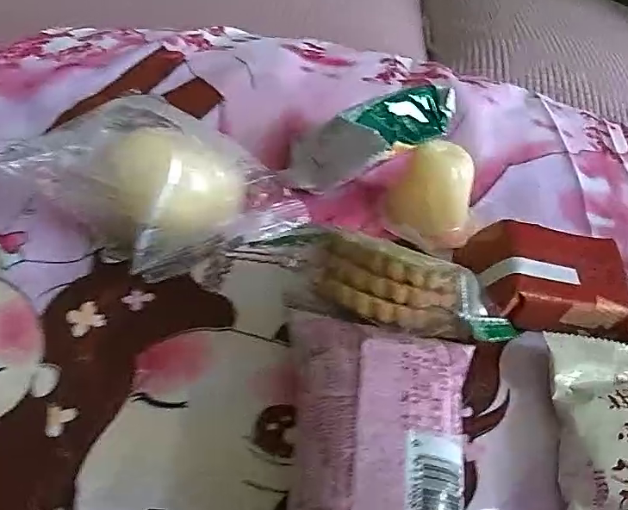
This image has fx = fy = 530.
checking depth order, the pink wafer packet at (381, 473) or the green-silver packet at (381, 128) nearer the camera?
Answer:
the pink wafer packet
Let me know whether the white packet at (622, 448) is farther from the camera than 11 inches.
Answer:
no
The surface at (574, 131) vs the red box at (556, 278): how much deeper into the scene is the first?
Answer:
5.6 inches
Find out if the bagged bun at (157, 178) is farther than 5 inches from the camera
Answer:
yes
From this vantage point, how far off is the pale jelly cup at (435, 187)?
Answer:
8.7 inches
